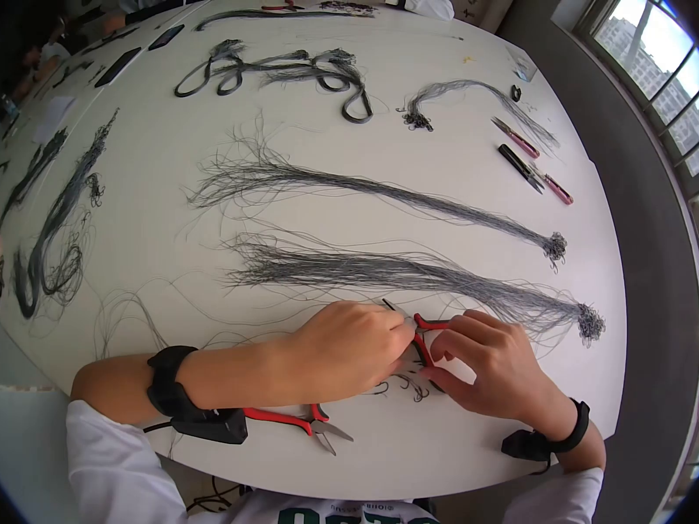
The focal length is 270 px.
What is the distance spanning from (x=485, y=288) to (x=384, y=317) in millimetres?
156

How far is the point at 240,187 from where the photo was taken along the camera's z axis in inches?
10.89

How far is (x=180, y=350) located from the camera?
169 millimetres

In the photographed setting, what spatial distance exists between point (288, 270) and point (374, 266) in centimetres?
8.5

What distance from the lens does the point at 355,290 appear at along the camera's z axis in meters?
0.259

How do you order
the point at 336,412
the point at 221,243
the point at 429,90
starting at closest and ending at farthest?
the point at 336,412 < the point at 221,243 < the point at 429,90

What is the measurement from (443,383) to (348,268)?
0.140 m

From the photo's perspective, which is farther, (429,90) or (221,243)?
(429,90)

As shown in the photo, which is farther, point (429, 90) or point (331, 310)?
point (429, 90)

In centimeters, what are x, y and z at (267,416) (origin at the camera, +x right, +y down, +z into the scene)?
(-7.2, 13.6, 20.1)

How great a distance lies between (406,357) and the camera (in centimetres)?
24.6

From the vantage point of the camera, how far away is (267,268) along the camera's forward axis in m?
0.253

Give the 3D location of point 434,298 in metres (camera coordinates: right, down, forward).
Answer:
(0.087, 0.037, 0.265)

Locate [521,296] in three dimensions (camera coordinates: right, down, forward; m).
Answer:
(0.210, 0.042, 0.278)

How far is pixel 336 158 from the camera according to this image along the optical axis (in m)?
0.300

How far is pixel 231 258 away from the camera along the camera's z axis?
0.253 m

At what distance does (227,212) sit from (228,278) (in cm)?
7.4

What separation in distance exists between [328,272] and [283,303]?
53 mm

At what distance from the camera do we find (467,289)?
0.272m

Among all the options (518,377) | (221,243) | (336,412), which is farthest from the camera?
(221,243)

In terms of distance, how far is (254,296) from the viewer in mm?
246

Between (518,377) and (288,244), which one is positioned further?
(288,244)

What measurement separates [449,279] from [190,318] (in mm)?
270
